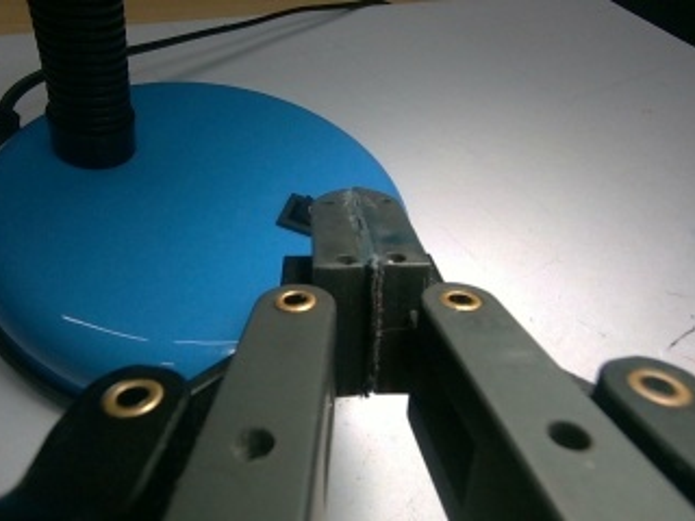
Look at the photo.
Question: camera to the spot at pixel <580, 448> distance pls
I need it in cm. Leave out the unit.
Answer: 5

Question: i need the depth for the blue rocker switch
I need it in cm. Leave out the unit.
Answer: Blue rocker switch not found.

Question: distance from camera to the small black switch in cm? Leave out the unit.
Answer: 15

